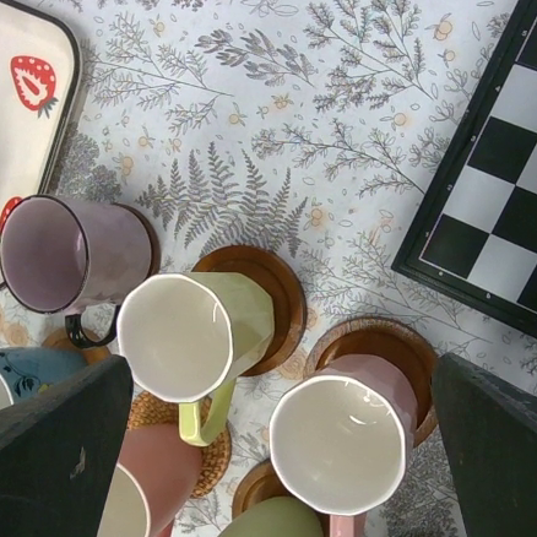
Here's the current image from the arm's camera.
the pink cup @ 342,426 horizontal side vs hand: right
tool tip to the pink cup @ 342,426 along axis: 0.089 meters
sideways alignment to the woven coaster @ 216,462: 0.059 meters left
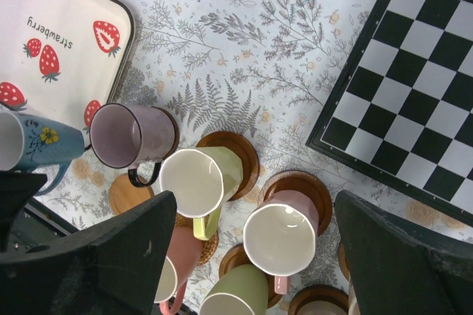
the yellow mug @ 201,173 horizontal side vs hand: left
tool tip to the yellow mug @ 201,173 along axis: 0.160 meters
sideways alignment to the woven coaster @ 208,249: 0.079 meters left
